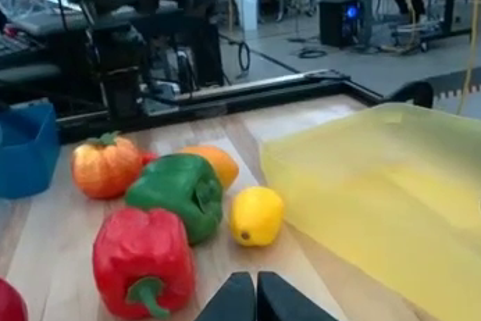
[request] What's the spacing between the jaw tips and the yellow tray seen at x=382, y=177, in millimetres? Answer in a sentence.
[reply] It measures 416 mm.
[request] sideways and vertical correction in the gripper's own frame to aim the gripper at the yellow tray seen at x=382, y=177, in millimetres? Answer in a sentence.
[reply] To line the gripper up with the yellow tray seen at x=382, y=177 in its own frame, it should move 171 mm to the right and 73 mm down.
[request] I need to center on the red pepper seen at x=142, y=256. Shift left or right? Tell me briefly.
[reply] From what I can see, left.
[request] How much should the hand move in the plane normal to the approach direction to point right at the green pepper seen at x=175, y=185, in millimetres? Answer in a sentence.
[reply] The gripper should go 43 mm to the left and 53 mm down.
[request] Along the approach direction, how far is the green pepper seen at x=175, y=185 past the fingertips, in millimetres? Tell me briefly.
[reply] Around 273 mm to go.
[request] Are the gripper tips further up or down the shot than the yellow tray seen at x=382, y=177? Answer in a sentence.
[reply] The gripper tips are further down in the shot.
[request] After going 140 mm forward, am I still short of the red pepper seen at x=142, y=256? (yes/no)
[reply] yes
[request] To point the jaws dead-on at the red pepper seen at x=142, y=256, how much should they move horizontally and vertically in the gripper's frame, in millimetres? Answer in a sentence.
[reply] The in-plane displacement from the gripper axis to the red pepper seen at x=142, y=256 amounts to 58 mm to the left and 74 mm down.
